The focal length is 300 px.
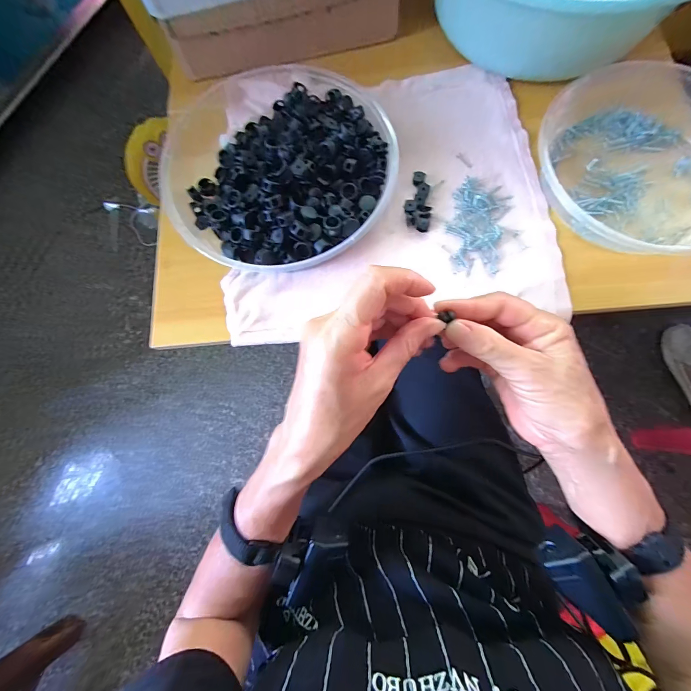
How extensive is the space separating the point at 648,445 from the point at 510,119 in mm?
834

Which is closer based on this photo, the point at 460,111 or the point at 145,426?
the point at 460,111

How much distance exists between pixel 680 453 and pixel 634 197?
2.291 ft

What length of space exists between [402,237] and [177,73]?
372 mm

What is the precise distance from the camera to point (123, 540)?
0.765 metres

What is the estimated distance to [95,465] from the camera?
786 millimetres

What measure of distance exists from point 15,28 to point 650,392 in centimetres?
209.0

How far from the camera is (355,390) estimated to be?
0.574 ft

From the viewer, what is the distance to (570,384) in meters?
0.191

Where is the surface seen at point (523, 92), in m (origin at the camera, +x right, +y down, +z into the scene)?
(0.198, -0.282, 0.339)

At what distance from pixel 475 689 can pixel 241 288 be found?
0.343 m

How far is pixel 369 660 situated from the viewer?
0.198 metres

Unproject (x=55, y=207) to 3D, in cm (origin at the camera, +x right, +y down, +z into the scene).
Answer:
(-92.2, -43.9, 96.6)

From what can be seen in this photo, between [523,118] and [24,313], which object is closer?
[523,118]

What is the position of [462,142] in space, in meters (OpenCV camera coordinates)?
(0.128, -0.223, 0.334)

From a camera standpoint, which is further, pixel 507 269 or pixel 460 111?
pixel 460 111

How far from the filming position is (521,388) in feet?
0.659

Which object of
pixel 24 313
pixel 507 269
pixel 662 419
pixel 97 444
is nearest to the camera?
pixel 507 269

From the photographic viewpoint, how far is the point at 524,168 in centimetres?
32.0

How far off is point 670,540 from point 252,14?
591mm

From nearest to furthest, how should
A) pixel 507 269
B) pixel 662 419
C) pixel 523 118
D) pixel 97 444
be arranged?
pixel 507 269 → pixel 523 118 → pixel 662 419 → pixel 97 444

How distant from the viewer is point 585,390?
190mm

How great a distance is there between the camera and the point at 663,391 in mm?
750
